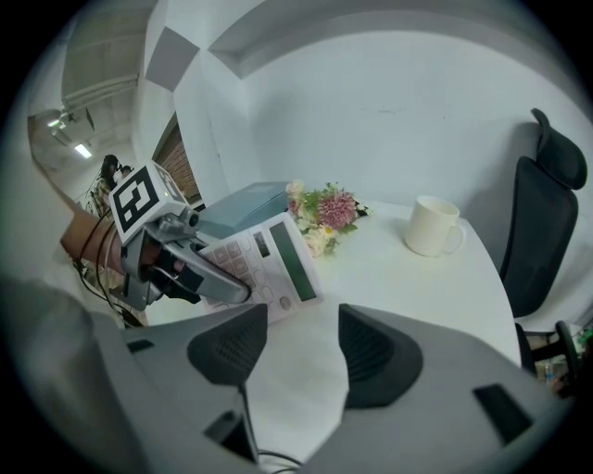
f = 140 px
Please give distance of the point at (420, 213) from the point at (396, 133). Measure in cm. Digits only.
32

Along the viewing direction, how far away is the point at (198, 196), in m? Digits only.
0.97

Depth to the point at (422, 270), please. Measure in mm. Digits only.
193

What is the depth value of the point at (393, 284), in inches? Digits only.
7

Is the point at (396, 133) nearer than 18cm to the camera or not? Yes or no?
no

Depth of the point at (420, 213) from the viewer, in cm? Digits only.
19

